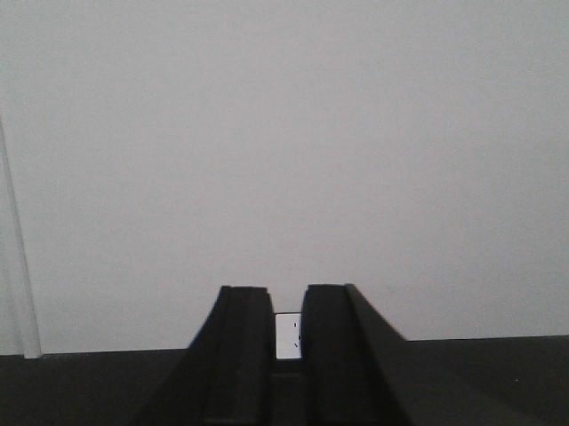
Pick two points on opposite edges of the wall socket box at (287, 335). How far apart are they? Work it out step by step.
Physical span: about 8.3 cm
Opposite edges: (287, 313), (288, 359)
Apparent span = sqrt((288 - 287)^2 + (359 - 313)^2) = 46 px
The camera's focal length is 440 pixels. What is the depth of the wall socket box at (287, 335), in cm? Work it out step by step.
Distance = focal length * physical span / apparent span = 440 * 8.3 / 46 = 79.4 cm
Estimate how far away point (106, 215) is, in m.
0.786
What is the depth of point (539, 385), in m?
0.694
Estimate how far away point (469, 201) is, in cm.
80.7
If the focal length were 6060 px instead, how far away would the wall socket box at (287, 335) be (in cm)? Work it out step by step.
Distance = focal length * physical span / apparent span = 6060 * 8.3 / 46 = 1093.4 cm
